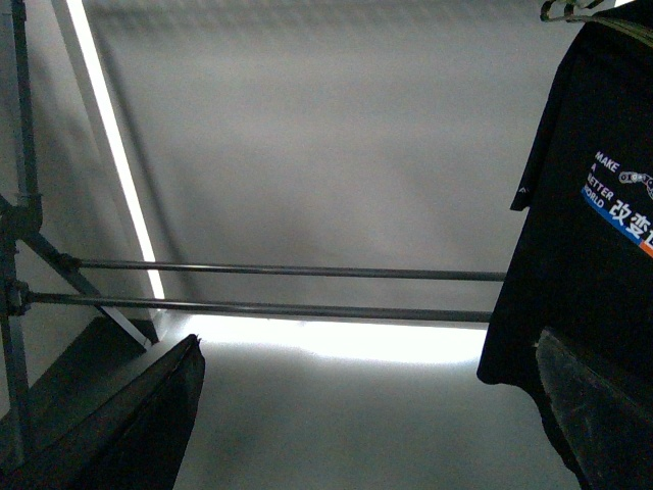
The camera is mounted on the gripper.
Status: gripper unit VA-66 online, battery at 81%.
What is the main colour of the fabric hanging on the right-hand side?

Black, or a very dark shade.

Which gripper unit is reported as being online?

The gripper unit reported as online is VA-66.

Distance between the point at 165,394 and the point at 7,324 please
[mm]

1222 mm.

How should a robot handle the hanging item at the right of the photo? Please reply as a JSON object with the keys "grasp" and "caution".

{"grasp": "pinch a fold of the fabric gently", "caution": "avoid pulling hard or scraping the printed design"}

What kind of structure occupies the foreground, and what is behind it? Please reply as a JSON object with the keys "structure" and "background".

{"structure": "a rack with horizontal metal bars", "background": "a plain pale grey surface with bright strips of light"}

